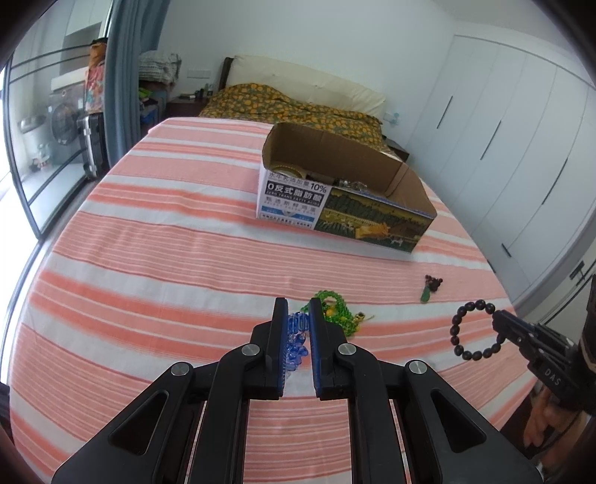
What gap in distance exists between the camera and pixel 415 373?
61mm

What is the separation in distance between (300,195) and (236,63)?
7.426 ft

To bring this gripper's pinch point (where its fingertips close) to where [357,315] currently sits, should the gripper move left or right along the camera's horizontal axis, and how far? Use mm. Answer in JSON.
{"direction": "right", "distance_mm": 72}

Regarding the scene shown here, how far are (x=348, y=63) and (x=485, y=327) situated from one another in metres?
2.61

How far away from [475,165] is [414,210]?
86.08 inches

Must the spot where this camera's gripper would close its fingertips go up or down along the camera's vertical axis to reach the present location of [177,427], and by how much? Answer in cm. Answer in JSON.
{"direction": "down", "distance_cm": 1.6}

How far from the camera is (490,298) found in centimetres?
35.6

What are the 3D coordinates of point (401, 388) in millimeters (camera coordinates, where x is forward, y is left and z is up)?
(62, -36, -49)

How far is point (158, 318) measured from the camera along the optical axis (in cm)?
18.8

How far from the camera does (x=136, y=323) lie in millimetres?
175

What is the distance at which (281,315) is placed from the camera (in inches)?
4.01

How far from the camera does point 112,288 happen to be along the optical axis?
0.19m

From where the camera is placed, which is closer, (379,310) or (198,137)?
(379,310)

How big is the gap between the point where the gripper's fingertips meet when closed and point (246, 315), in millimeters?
109

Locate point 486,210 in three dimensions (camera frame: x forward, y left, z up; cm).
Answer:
(154.0, -173.9, 32.8)

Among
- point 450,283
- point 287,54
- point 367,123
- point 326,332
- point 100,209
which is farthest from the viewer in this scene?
point 367,123

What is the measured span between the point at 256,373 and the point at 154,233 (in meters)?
0.26

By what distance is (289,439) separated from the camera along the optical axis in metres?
0.14

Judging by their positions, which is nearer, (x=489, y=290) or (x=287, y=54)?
(x=489, y=290)

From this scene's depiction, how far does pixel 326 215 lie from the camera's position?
323 mm

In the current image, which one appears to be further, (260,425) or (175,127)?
(175,127)

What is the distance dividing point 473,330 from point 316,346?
369 millimetres

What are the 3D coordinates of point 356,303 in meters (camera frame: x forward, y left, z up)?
(0.269, -0.074, -0.071)

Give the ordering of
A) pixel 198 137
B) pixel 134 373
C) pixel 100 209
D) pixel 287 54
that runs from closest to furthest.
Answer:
pixel 134 373
pixel 100 209
pixel 198 137
pixel 287 54

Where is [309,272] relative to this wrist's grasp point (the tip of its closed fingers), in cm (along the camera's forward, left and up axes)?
(15.4, -1.8, 0.3)

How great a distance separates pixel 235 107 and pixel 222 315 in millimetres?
1974

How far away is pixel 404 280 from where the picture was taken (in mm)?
323
